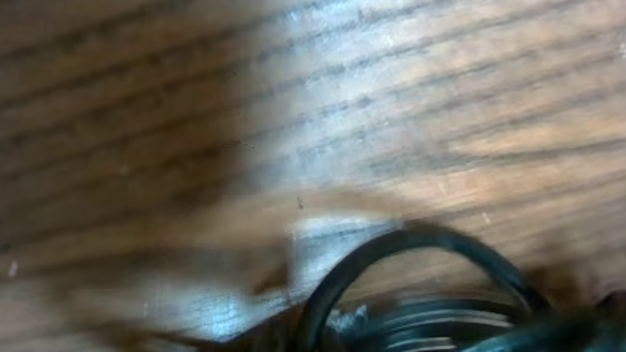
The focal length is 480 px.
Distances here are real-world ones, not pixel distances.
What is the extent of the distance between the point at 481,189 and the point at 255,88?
0.185 feet

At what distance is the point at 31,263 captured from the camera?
0.297 ft

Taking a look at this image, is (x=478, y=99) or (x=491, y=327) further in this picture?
(x=491, y=327)

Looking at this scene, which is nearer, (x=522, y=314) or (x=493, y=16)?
(x=493, y=16)

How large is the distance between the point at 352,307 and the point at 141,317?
47 millimetres

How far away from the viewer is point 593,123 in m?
0.11

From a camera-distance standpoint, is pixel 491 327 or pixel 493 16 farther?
pixel 491 327

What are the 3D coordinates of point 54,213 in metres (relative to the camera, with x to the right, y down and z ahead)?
(-0.048, 0.007, 0.088)

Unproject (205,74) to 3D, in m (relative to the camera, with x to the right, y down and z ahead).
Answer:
(-0.019, -0.019, 0.086)

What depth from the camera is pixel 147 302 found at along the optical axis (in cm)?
9.9

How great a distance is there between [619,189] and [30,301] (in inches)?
5.38

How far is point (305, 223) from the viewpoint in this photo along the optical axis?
0.333 feet

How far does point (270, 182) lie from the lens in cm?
9.6

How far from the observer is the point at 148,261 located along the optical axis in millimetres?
96

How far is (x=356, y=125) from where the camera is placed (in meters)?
0.10

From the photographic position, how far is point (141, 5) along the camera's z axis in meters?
0.08

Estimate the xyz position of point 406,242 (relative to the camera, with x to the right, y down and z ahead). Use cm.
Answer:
(2.1, 1.5, 10.9)

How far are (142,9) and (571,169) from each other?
0.327 ft

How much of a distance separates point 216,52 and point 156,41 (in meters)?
0.01

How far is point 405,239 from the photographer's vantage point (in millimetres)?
109
